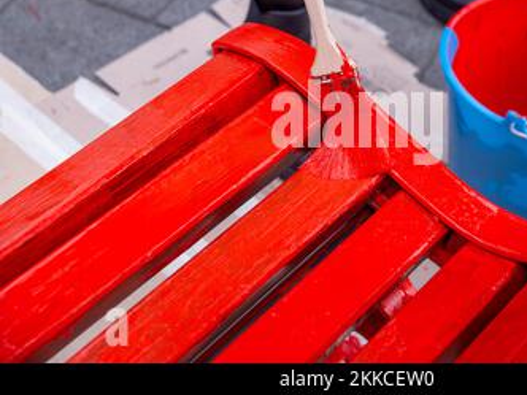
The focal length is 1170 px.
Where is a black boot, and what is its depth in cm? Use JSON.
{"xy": [280, 18], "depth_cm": 164.5}
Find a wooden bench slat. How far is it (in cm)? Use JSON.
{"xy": [234, 270], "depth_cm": 121.8}
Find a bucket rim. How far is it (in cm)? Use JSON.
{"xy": [513, 116], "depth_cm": 146.3}
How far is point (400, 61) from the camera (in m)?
1.942
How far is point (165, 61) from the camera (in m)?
1.891
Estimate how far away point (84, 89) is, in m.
1.813
